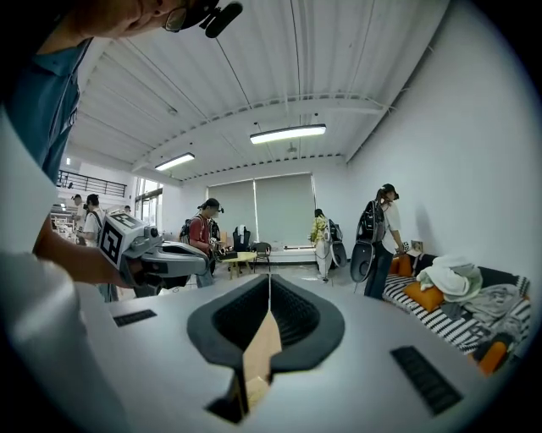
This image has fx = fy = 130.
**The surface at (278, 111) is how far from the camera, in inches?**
60.3 in

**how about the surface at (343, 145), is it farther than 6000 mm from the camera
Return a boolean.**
False

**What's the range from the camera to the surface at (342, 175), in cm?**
323.7 cm

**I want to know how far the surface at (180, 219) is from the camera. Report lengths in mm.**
4131 mm

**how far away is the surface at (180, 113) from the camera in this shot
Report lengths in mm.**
1369 mm

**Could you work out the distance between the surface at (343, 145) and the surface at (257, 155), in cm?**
213.4 cm

